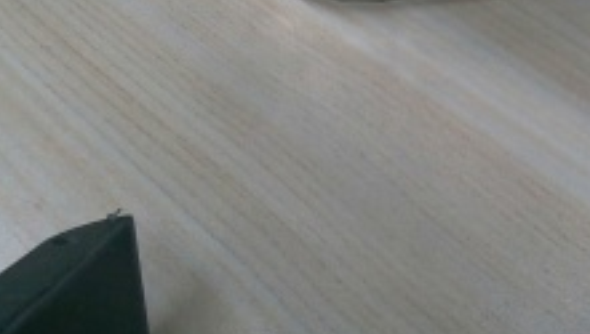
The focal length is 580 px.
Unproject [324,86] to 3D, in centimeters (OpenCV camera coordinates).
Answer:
(0.7, -1.7, 12.3)

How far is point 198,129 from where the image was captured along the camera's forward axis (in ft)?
0.398

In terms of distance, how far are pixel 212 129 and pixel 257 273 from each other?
1.29 inches

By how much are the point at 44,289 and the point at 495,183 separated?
78mm

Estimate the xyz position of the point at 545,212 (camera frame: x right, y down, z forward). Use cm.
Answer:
(4.7, 0.8, 10.3)

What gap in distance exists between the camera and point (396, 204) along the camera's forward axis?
0.108 m

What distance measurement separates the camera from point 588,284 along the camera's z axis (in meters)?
0.095

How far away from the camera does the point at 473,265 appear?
0.100 m

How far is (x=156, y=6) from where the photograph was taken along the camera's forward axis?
0.139m

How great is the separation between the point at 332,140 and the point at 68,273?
0.059 metres

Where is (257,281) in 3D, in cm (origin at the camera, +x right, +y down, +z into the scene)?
(-0.6, 2.0, 10.4)

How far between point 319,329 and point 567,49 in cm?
8.0

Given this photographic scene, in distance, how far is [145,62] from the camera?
131 mm

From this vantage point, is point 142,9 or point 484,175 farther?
point 142,9

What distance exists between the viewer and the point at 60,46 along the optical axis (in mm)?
136

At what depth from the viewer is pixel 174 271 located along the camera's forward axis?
0.107 metres

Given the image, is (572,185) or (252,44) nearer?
(572,185)

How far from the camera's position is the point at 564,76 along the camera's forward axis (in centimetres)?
11.7

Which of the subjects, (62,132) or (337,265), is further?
(62,132)

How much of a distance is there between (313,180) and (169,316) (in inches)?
1.41

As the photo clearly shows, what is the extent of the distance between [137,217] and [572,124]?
0.087 meters
